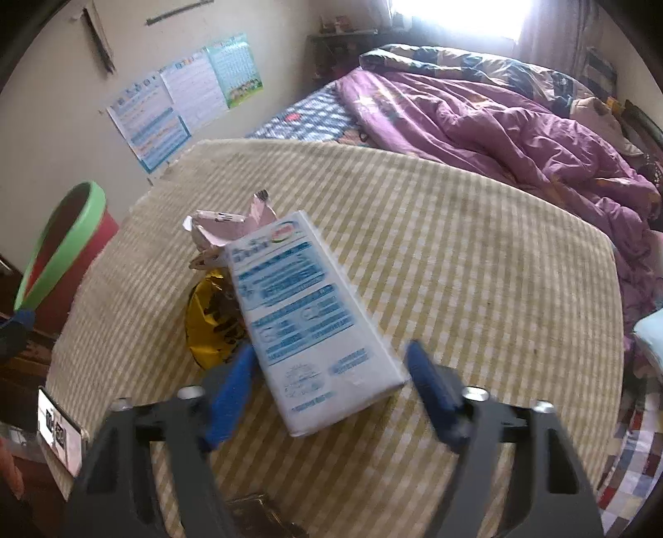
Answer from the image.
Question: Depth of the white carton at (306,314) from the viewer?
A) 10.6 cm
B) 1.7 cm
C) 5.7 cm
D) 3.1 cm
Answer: A)

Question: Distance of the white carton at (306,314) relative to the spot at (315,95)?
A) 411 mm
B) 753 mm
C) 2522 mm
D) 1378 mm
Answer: D)

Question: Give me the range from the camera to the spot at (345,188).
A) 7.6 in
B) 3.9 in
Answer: A)

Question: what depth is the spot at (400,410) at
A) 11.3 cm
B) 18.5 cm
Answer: A)

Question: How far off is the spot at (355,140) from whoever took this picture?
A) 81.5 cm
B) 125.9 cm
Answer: A)

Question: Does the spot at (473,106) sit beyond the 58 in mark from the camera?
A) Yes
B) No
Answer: B)

